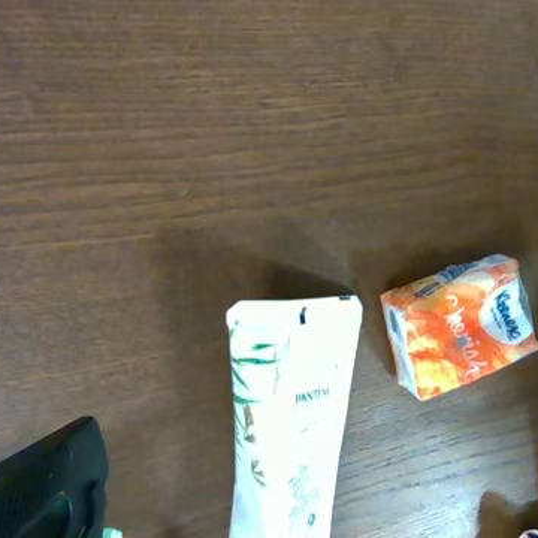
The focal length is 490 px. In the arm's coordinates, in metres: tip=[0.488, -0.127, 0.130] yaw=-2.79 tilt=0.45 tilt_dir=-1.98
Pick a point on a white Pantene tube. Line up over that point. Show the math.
White Pantene tube: at (293, 336)
Where the gripper would land: (253, 321)
Error right in the picture ≈ 0.018 m
Error up in the picture ≈ -0.010 m
Picture right, in the arm's axes = (cos(yaw), sin(yaw)) = (cos(-2.79), sin(-2.79)) = (-0.939, -0.344)
Picture up, in the arm's axes = (-sin(yaw), cos(yaw)) = (0.344, -0.939)
Move = error right × picture right + error up × picture up = 0.018 × (-0.939, -0.344) + (-0.010) × (0.344, -0.939) = (-0.020, 0.003) m
Goal = tip + move = (0.488, -0.127) + (-0.020, 0.003) = (0.468, -0.124) m
Distance to move = √((-0.020)² + 0.003²) = 0.02022 m
Already lined up (within 0.02 m)? 0.02022 ≥ 0.02, so no
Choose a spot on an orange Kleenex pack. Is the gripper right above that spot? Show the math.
Orange Kleenex pack: at (459, 320)
Where the gripper would land: (253, 321)
Error right in the picture ≈ 0.101 m
Error up in the picture ≈ -0.009 m
Picture right, in the arm's axes = (cos(yaw), sin(yaw)) = (cos(-2.79), sin(-2.79)) = (-0.939, -0.344)
Picture up, in the arm's axes = (-sin(yaw), cos(yaw)) = (0.344, -0.939)
Move = error right × picture right + error up × picture up = 0.101 × (-0.939, -0.344) + (-0.009) × (0.344, -0.939) = (-0.098, -0.026) m
Goal = tip + move = (0.488, -0.127) + (-0.098, -0.026) = (0.390, -0.153) m
Distance to move = √((-0.098)² + (-0.026)²) = 0.101 m
Lined up (within 0.02 m)? 0.101 ≥ 0.02, so no
